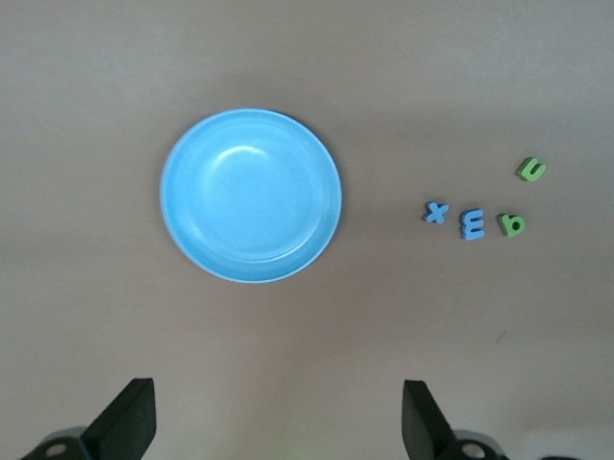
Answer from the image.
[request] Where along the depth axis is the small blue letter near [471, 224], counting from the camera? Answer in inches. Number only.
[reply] 20.4
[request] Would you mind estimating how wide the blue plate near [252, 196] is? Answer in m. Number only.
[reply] 0.199
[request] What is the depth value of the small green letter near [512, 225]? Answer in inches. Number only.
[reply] 20.9
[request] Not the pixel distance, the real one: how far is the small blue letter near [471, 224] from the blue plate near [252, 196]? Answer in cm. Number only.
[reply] 27.0
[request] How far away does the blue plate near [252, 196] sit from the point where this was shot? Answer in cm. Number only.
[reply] 49.0
